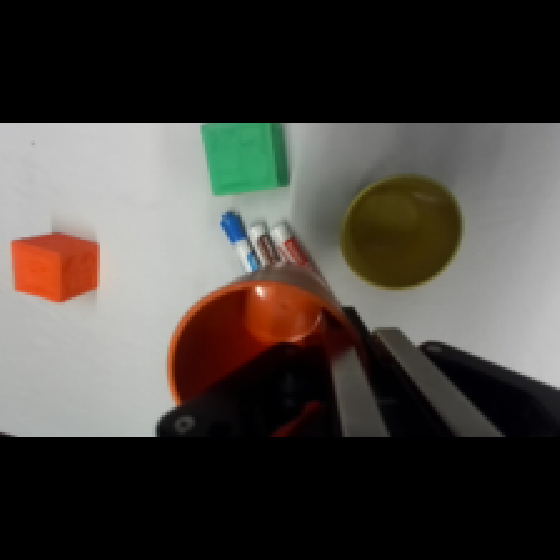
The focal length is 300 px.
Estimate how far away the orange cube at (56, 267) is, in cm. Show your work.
Physical span ≈ 7.1 cm
Opposite edges: (56, 236), (56, 301)
Apparent span = 301 - 236 = 65 px
Distance = focal length * physical span / apparent span = 300 * 7.1 / 65 = 32.8 cm
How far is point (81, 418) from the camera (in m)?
0.433
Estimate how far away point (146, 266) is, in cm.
34.1
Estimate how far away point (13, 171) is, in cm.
33.7
